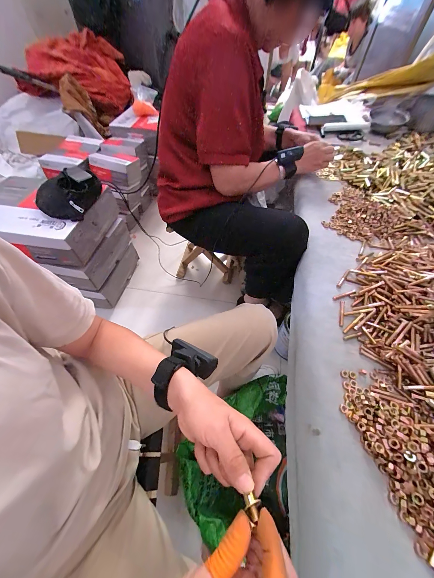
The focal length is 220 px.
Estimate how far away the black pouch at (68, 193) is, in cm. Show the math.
Edges: (87, 167), (49, 217)
True span ≈ 20.5 cm
Span in pixels = √((87 - 49)² + (217 - 167)²) = 63 px
Depth = focal length · true span / span in pixels = 220 · 20.5 / 63 = 71.6 cm
